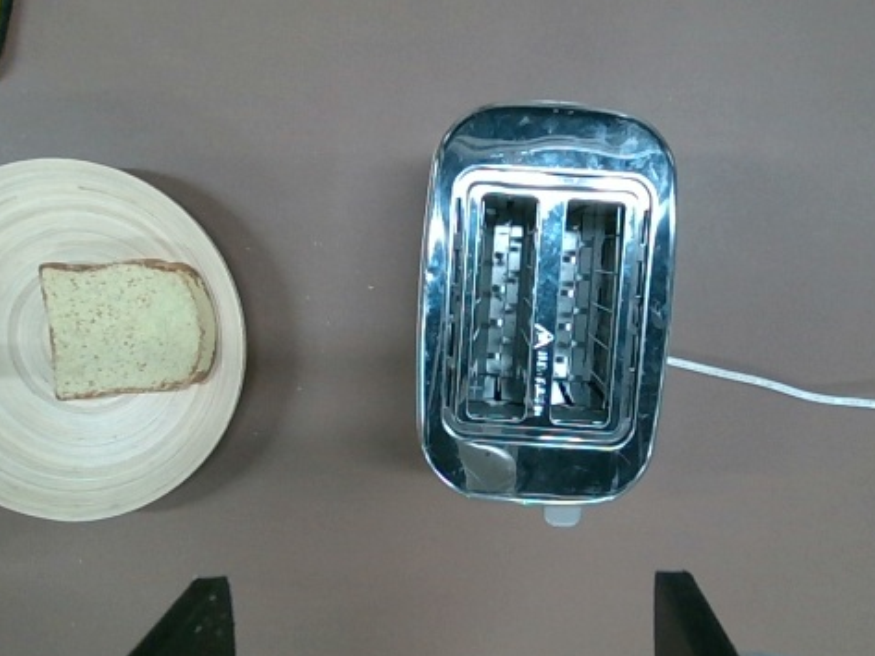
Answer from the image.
**Question:** Find the true width of the toast. Tell me briefly.
**Answer:** Width-wise, the toast comes in at 5.5 inches.

**Question:** Please report the distance between the lens and the plate. Tell me briefly.
**Answer:** Along the camera's viewing axis, the plate is 24.1 inches out.

